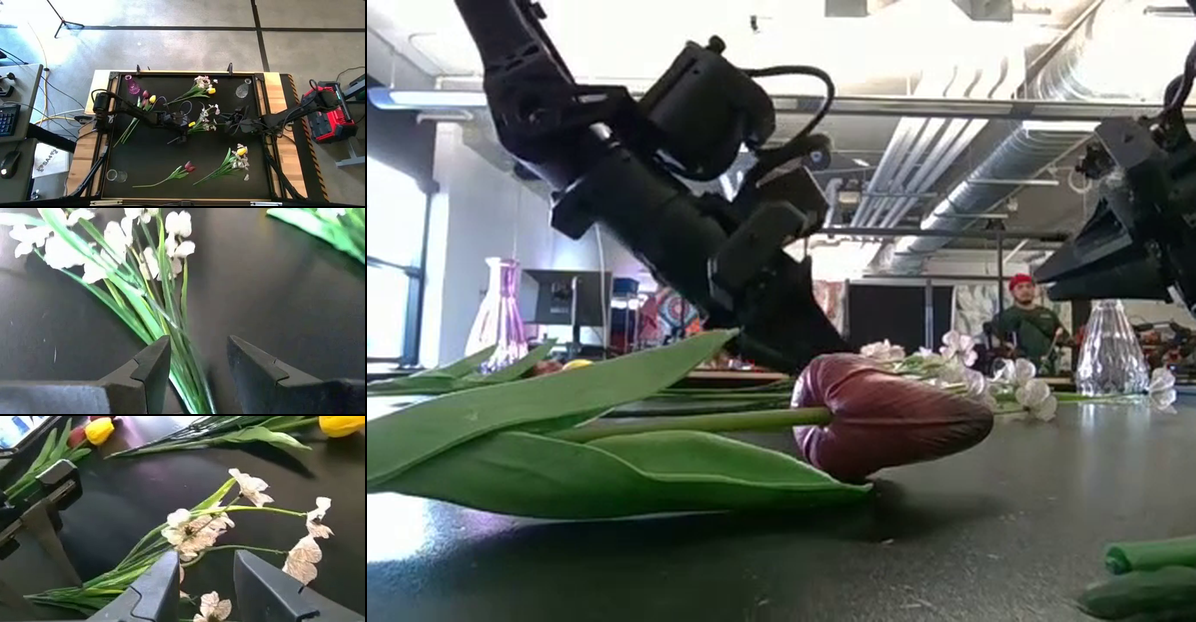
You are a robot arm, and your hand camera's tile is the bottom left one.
### Measured only along the gripper's pointing direction, how far away from the fingertips is the blossoms @ 193,531?
A. 22.0 cm B. 10.2 cm C. 4.7 cm
B

### How far is the blossoms @ 193,531 laterally from where the fingertips are?
left: 0.5 cm

